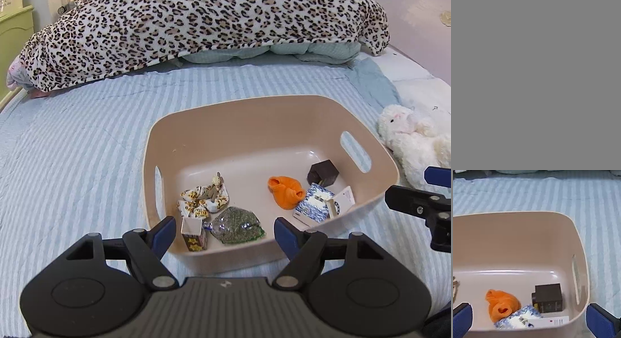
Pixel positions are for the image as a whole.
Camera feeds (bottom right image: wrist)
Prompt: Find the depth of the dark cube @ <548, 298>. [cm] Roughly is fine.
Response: 31cm

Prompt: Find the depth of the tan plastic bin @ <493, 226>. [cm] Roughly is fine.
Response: 34cm

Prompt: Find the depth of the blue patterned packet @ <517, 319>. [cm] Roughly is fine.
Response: 29cm

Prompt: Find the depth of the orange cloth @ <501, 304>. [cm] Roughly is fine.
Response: 31cm

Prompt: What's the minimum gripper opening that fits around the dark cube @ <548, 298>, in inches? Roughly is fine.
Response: 2in

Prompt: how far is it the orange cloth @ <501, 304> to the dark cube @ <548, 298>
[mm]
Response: 68mm

